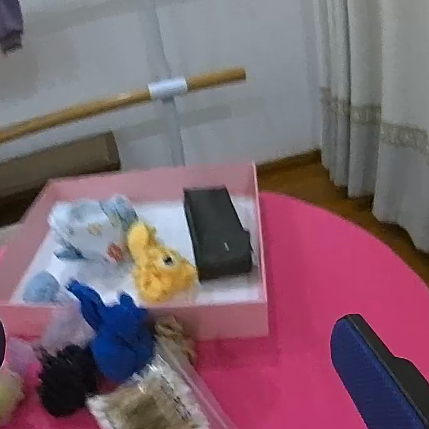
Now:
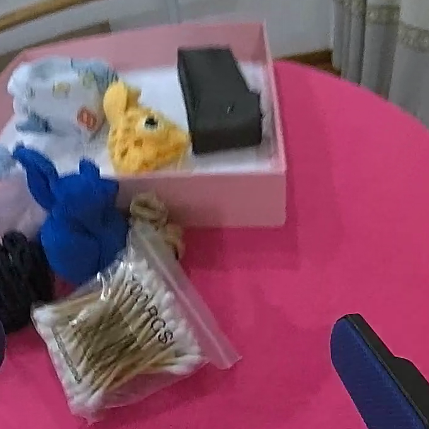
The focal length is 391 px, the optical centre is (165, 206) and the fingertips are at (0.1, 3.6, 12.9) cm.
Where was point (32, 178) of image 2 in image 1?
[84, 306]
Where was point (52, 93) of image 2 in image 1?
[87, 231]
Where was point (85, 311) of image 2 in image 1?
[129, 399]
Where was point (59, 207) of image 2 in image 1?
[107, 328]
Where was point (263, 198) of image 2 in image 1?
[252, 318]
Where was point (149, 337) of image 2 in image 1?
[175, 417]
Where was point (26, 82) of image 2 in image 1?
[66, 222]
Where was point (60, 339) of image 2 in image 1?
[111, 419]
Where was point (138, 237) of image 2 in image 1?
[162, 348]
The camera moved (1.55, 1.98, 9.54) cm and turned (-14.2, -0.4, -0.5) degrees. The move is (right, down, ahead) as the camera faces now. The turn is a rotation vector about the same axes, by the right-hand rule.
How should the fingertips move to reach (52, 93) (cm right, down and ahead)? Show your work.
Match in image 1: (87, 231)
Lens distortion: too large to triangulate
Depth ≈ 31.3 cm
Right of the camera ≈ -9.6 cm
Down from the camera ≈ -9.6 cm
From the fingertips = (right, down, depth) − fingertips = (-9.6, -9.6, 31.3) − (0.1, 3.6, 12.9) = (-9.7, -13.2, 18.4) cm
Is that point where the fingertips would close? no
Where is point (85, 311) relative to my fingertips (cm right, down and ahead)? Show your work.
Match in image 1: (129, 399)
Lens distortion: large, but it has little effect on this depth
Corrected for the turn = (129, 399) rotated by (14.2, 0.4, 0.5) degrees = (133, 289)
Disparity in x = 133 − 85 = 48 px
Pixels from centre = 133 − 165 = -32 px
Depth = (focal length × move right − pixels from centre × move ahead) ÷ disparity = (391 × 1.55 − (-32) × 9.54) ÷ 48 = (606.05 − (-305.28)) ÷ 48 = 911.33 ÷ 48 = 19.0 cm
Right of the camera ≈ -4.1 cm
Down from the camera ≈ 5.3 cm
From the fingertips = (right, down, depth) − fingertips = (-4.1, 5.3, 19.0) − (0.1, 3.6, 12.9) = (-4.2, 1.7, 6.1) cm
Is that point where the fingertips would close? no
